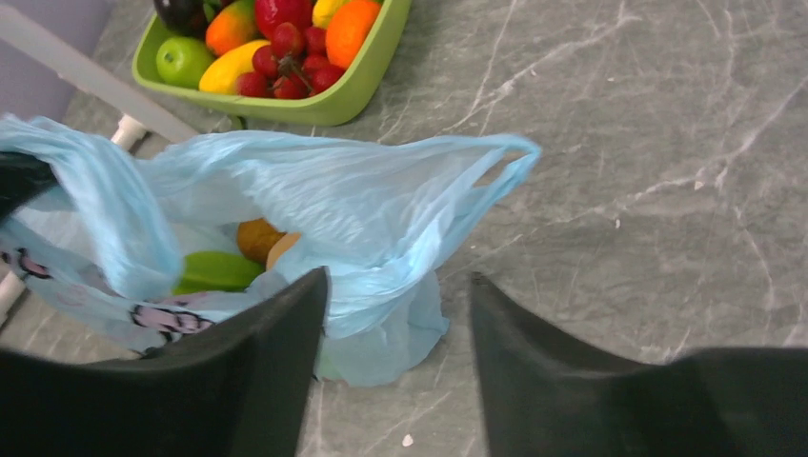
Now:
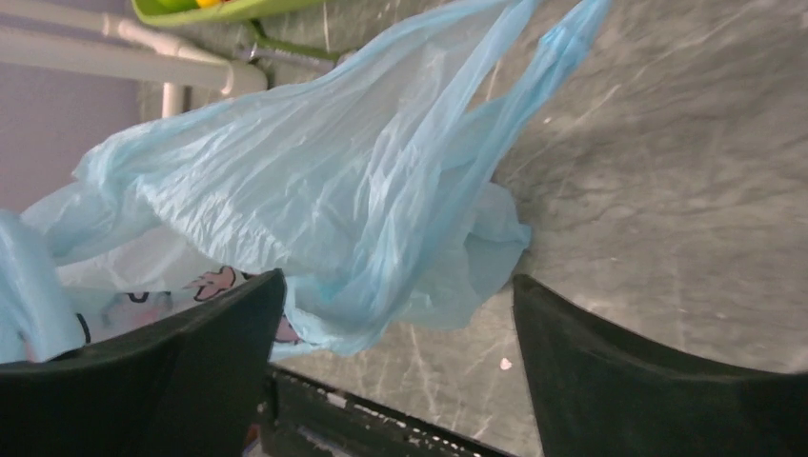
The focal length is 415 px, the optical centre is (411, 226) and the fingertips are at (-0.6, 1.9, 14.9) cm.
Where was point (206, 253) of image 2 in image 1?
[294, 216]
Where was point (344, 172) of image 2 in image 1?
[398, 198]
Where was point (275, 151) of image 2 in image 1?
[361, 172]
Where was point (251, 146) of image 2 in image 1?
[347, 163]
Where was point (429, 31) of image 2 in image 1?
[454, 146]
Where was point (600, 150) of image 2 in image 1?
[506, 273]
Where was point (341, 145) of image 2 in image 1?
[397, 184]
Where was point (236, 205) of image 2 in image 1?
[332, 191]
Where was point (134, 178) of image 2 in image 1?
[244, 160]
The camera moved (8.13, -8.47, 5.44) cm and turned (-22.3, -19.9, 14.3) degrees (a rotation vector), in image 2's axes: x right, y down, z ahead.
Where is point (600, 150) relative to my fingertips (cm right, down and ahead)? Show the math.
In image 1: (506, 273)
Lens distortion: small
With the camera's turn undone = (506, 273) rotated by (22.3, 19.9, -14.3) degrees = (677, 50)
Parallax in y = 50 - 150 = -100 px
Pixels from centre = 50 - 226 = -176 px
Depth = (focal length * move down - pixels from centre * move ahead) / parallax = (415 * (-8.47) - (-176) * 5.44) / (-100) = (-3515.05 - (-957.44)) / (-100) = -2557.61 / (-100) = 25.6 cm
Right of the camera = (x - centre x) * depth / focal length = (600 - 411) * 25.6 / 415 = 11.7 cm
Down from the camera = (y - centre y) * depth / focal length = (150 - 226) * 25.6 / 415 = -4.7 cm
Offset = (right, down, depth) - fingertips = (11.7, -4.7, 25.6) - (-0.6, 1.9, 14.9) = (12.3, -6.6, 10.7) cm
Between the fingers? no
